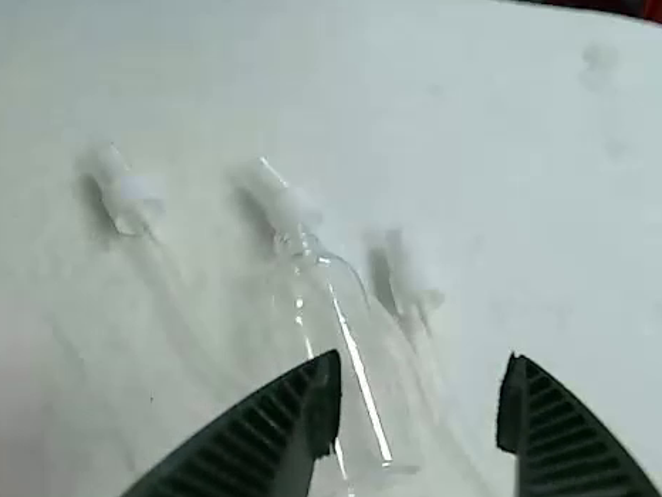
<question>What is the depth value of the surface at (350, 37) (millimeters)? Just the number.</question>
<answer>404</answer>
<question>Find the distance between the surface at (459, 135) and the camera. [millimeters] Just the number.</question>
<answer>372</answer>
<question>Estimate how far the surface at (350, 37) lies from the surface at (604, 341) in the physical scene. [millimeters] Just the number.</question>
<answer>237</answer>
